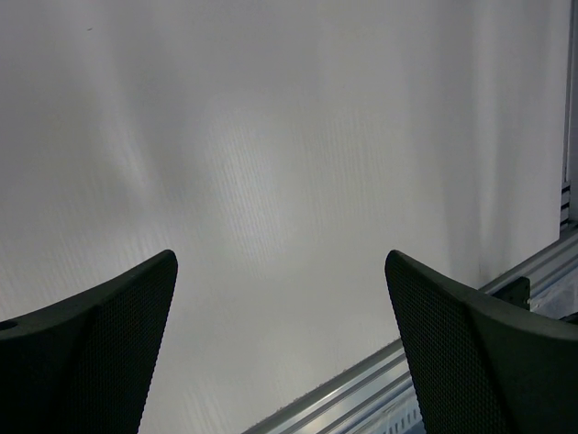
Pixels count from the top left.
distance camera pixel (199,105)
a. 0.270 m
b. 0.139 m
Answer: a.
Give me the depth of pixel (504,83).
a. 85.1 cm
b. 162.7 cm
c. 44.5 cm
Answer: c.
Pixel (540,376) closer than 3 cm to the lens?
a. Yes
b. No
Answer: b.
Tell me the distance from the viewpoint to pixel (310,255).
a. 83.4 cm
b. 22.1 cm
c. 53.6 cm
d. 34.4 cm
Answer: d.
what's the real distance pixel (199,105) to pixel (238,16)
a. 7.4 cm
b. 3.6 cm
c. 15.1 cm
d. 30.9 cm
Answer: a.
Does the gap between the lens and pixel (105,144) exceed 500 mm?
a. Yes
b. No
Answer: b.
